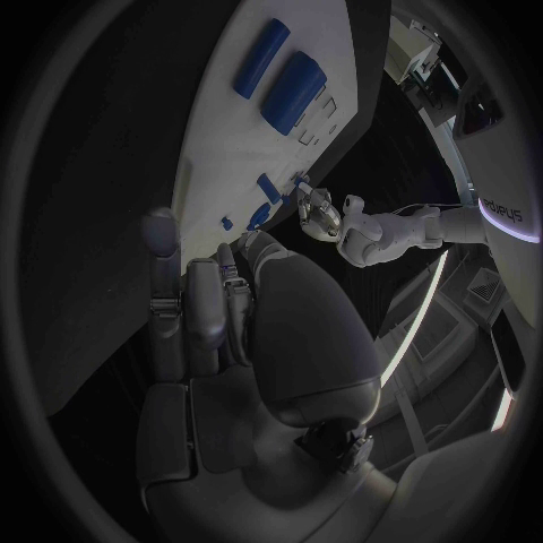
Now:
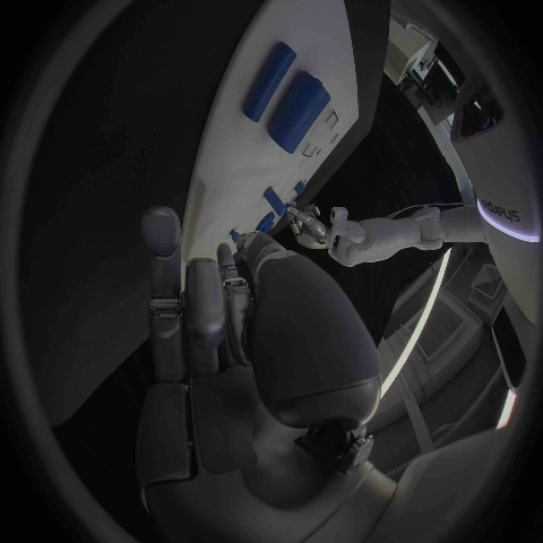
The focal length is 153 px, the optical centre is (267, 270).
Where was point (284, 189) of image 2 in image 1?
[280, 178]
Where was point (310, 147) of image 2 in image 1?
[307, 134]
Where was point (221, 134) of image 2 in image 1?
[210, 110]
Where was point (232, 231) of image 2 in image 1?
[224, 218]
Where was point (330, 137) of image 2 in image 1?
[329, 128]
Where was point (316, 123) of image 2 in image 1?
[313, 109]
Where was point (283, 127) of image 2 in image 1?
[277, 106]
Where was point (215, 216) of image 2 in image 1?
[205, 200]
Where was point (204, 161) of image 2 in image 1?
[191, 138]
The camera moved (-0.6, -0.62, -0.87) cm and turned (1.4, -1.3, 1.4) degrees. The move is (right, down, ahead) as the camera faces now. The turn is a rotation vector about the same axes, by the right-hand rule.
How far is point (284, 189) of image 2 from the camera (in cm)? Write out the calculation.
In image 1: (280, 178)
Lens distortion: too large to triangulate
Estimated depth ≈ 29.4 cm
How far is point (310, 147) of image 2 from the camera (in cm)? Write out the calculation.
In image 1: (307, 134)
Lens distortion: too large to triangulate
Estimated depth ≈ 18.0 cm
